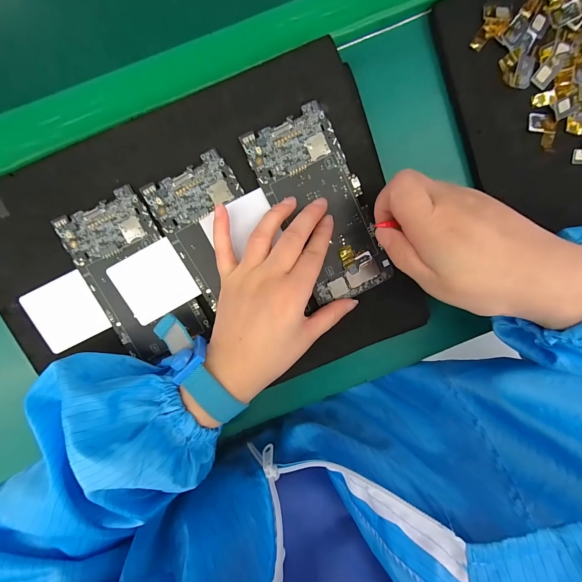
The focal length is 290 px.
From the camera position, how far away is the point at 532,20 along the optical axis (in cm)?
25.0

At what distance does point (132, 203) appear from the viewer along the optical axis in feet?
0.751

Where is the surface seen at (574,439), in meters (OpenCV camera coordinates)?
(0.187, 0.098, 0.188)

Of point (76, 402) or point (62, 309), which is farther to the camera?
point (62, 309)

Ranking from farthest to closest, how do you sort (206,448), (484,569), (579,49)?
(579,49) > (206,448) > (484,569)

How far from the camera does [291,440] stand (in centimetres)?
24.8

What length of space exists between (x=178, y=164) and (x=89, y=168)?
6.6 centimetres

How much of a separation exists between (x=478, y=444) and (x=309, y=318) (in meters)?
0.171

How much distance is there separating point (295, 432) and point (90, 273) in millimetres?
220

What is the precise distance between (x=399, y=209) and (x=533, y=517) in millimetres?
214

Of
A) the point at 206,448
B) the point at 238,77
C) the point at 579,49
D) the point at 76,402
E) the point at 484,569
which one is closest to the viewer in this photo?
the point at 484,569

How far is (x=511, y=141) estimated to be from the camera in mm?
260

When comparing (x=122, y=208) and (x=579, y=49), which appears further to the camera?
(x=579, y=49)

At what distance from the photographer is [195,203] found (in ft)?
0.758

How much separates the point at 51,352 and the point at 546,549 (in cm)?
35.8

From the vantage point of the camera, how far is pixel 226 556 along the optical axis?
0.182 meters

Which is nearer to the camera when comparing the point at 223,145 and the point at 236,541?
the point at 236,541

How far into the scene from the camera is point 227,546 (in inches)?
7.36

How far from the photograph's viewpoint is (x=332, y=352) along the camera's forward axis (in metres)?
0.261

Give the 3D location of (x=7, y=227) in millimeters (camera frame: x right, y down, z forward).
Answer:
(-226, -51, 228)

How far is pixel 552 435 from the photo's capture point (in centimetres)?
19.8

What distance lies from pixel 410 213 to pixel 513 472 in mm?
200

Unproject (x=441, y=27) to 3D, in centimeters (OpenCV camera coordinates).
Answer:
(13.2, -23.2, 25.1)
